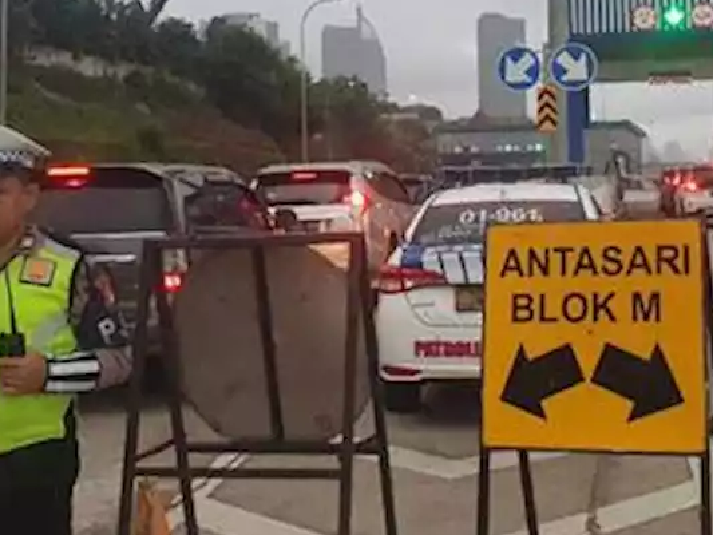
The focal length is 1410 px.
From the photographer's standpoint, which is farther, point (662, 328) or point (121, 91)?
point (121, 91)

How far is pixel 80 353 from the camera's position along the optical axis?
11.8 ft

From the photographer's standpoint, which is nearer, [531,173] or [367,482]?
[367,482]

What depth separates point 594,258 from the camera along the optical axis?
481 centimetres

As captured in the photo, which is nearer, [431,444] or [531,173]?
[431,444]

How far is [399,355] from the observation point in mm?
8874

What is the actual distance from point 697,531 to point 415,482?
1800mm

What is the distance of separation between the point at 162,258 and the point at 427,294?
14.7 ft

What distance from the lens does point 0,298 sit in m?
3.56

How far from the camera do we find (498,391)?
15.8 ft

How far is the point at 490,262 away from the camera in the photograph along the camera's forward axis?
193 inches

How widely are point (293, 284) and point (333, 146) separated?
236 ft

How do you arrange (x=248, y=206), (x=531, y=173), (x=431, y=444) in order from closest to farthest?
(x=431, y=444), (x=248, y=206), (x=531, y=173)

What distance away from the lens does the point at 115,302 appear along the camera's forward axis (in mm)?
4009

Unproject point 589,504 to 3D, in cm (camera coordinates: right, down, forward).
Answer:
(113, 115, 683)

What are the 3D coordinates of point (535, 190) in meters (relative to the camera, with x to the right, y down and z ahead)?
(1.30, -0.56, 10.11)

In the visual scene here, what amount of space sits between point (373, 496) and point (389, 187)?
13941 mm

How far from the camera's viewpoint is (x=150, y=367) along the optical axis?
362 inches

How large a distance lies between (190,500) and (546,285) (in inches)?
55.4

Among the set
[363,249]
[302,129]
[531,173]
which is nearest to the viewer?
[363,249]

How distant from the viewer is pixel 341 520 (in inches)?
164

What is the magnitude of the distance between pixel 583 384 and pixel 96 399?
6592 millimetres

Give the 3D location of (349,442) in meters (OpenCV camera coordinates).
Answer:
(-0.02, 0.52, 4.22)
